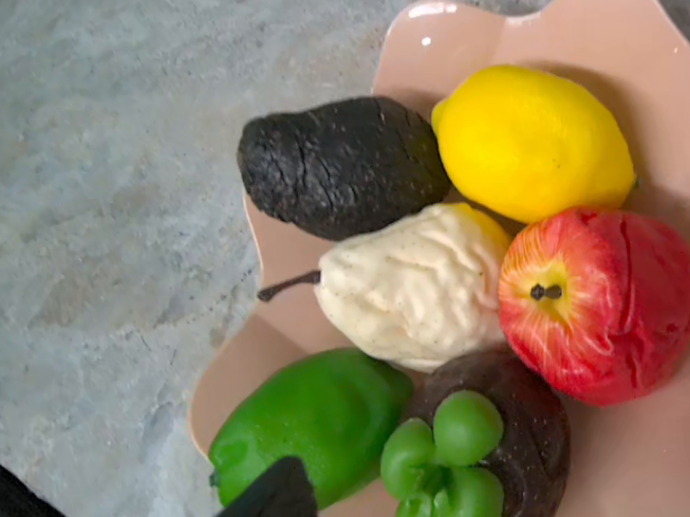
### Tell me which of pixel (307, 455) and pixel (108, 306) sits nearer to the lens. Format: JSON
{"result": "pixel (307, 455)"}

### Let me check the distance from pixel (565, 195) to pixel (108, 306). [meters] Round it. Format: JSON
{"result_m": 0.29}

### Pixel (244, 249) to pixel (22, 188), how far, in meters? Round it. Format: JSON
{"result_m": 0.20}

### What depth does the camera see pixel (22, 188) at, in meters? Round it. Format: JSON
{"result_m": 0.53}

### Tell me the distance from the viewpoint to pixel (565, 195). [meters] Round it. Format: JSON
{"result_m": 0.24}

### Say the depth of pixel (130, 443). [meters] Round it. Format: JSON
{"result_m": 0.40}

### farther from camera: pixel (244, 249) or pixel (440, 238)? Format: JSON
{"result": "pixel (244, 249)"}

